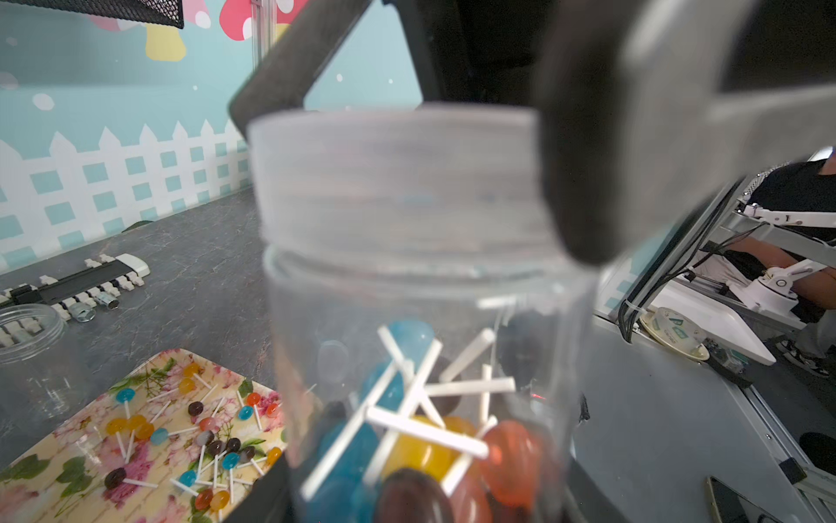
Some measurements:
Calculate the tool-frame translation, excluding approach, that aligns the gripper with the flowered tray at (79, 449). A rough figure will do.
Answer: Left by 33cm; down by 20cm
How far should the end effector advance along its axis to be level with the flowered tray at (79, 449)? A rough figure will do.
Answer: Approximately 11cm
